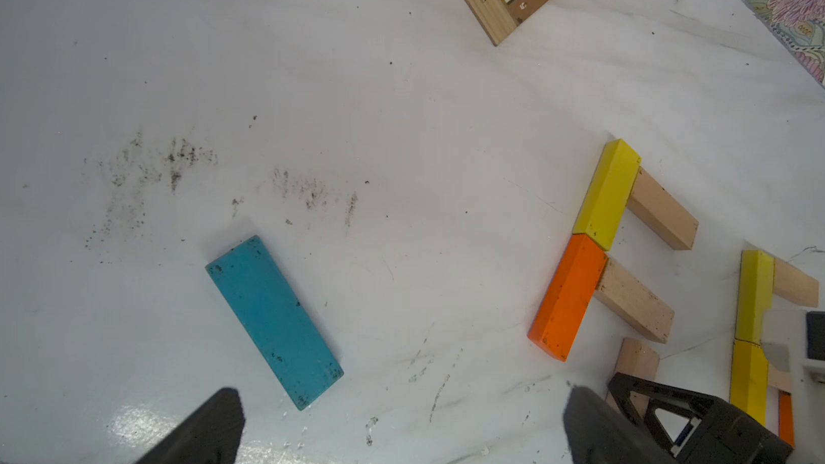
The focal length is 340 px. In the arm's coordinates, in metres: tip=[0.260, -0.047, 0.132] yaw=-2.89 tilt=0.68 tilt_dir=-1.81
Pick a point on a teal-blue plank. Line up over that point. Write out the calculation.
Teal-blue plank: at (273, 323)
Going straight down, the gripper lands at: (334, 328)
Gap right in the picture ≈ -0.035 m
Gap up in the picture ≈ 0.007 m
Picture right, in the arm's axes = (cos(yaw), sin(yaw)) = (cos(-2.89), sin(-2.89)) = (-0.969, -0.249)
Picture up, in the arm's axes = (-sin(yaw), cos(yaw)) = (0.249, -0.969)
Move = gap right * picture right + gap up * picture up = -0.035 * (-0.969, -0.249) + 0.007 * (0.249, -0.969) = (0.036, 0.002) m
Goal = tip + move = (0.260, -0.047) + (0.036, 0.002) = (0.296, -0.045) m
Length of the move = sqrt(0.036^2 + 0.002^2) = 0.036 m
Lined up to begin with (within 0.02 m)? 0.036 >= 0.02, so no
